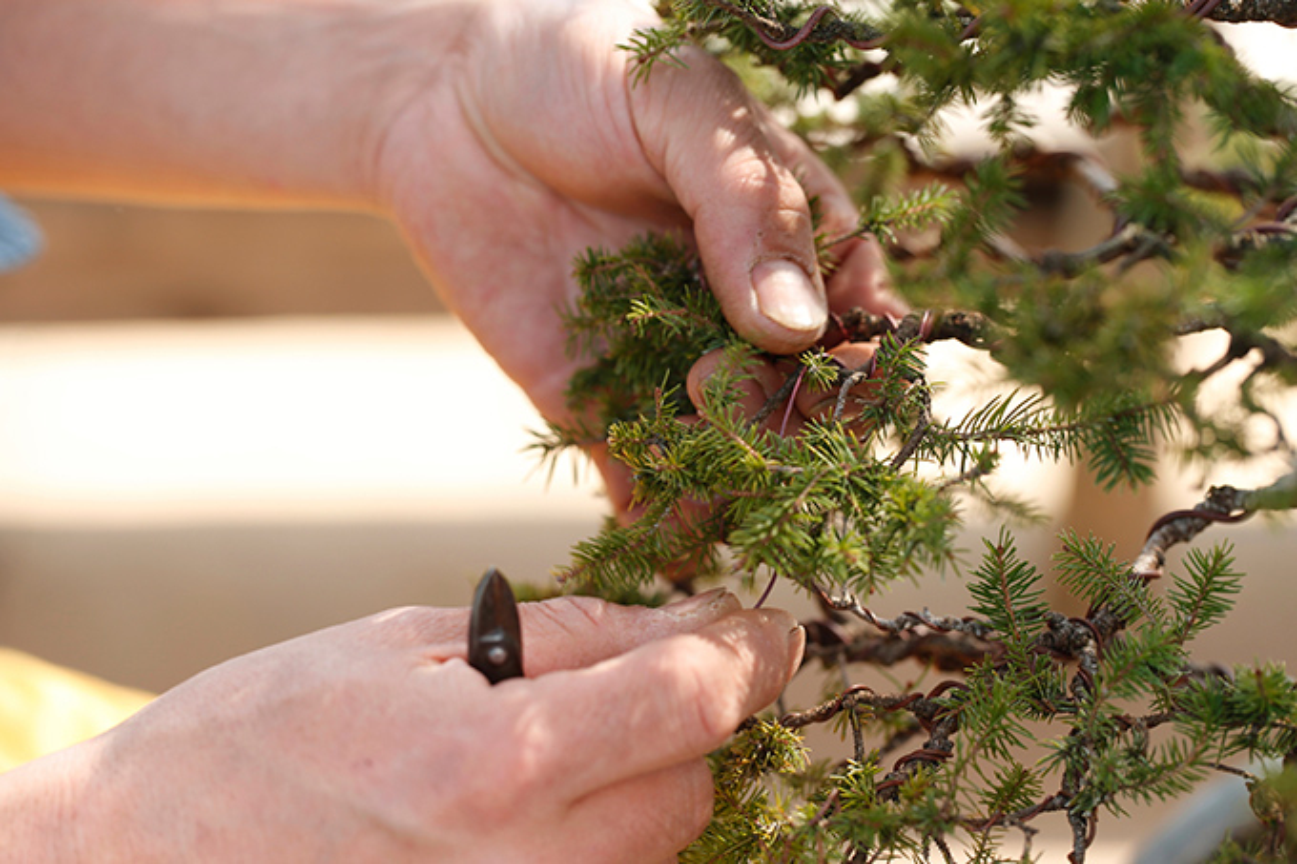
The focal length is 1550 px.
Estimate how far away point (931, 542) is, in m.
0.28
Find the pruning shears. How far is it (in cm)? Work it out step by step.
Position in the image: (494, 630)
Opposite edges: (493, 567), (498, 681)
Size in the image = √((498 - 493)² + (681 - 567)²) = 114 px
Actual size ≈ 2.3 cm
Depth = focal length × actual size / size in the image = 1550 × 2.3 / 114 = 31.3 cm
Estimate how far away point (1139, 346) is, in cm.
25.8
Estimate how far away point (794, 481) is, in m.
0.30
